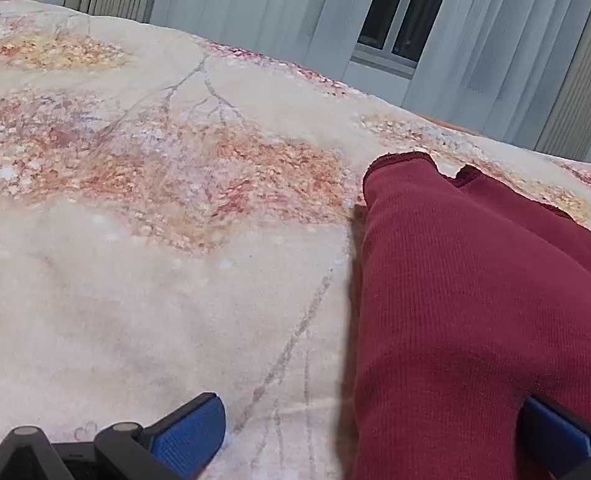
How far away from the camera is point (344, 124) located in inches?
16.49

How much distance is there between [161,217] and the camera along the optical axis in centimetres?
22.5

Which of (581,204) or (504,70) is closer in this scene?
(581,204)

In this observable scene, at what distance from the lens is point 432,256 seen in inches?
6.60

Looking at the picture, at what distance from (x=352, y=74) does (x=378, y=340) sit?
250.1cm

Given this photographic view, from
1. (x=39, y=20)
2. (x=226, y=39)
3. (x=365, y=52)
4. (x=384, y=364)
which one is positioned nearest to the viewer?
(x=384, y=364)

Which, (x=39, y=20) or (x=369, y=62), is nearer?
(x=39, y=20)

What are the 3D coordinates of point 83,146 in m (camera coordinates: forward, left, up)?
(0.266, 0.135, 0.061)

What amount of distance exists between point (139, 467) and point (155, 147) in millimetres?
242

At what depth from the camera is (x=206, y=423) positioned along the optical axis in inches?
4.73

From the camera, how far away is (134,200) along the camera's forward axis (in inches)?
9.14

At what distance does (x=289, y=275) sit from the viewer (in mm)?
203

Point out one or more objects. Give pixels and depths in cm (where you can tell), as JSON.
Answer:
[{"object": "small dark red garment", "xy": [466, 295]}, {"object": "floral bedspread", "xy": [121, 233], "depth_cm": 20.1}]

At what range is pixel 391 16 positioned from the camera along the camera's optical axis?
9.530 feet

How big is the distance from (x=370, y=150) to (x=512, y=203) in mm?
168

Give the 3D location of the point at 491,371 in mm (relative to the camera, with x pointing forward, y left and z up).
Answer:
(126, -58, -39)

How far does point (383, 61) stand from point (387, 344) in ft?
8.734

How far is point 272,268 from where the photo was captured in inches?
8.10
